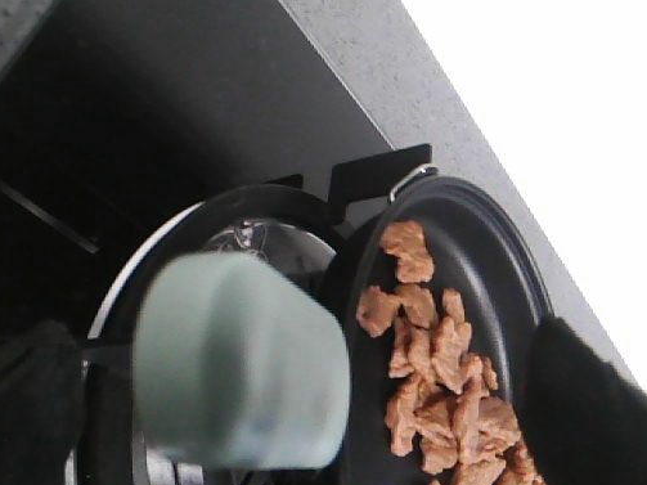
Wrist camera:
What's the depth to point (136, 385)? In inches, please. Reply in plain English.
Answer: The estimated depth of point (136, 385) from the camera is 3.2 inches.
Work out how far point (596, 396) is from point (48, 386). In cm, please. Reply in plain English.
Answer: The distance of point (596, 396) from point (48, 386) is about 7.4 centimeters.
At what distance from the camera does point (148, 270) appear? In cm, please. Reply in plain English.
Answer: Point (148, 270) has a depth from the camera of 20.1 centimeters.
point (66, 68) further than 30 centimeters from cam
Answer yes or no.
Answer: No
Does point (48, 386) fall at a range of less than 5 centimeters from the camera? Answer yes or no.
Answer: No
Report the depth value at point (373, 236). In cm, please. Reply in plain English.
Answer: The range from the camera to point (373, 236) is 17.8 centimeters.
